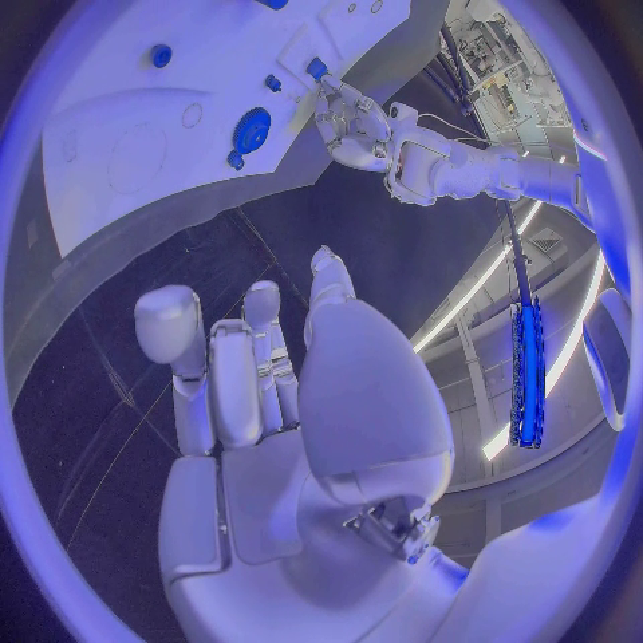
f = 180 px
> which is nearer, the spot at pixel 245,125 or the spot at pixel 275,223
The spot at pixel 245,125.
> what depth is the spot at pixel 170,257 at
Answer in cm.
58.3 centimetres.
> What depth would a depth sensor at the camera report for the spot at pixel 409,219? Answer in cm.
74.3 centimetres.
